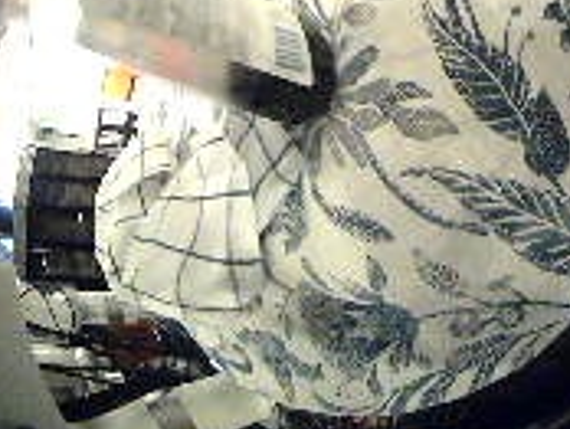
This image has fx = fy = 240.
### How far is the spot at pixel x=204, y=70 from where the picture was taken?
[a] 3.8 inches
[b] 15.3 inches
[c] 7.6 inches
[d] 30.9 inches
a

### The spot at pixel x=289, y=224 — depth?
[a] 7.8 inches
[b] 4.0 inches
a

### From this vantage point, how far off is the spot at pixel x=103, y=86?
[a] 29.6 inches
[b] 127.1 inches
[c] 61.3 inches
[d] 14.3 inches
b

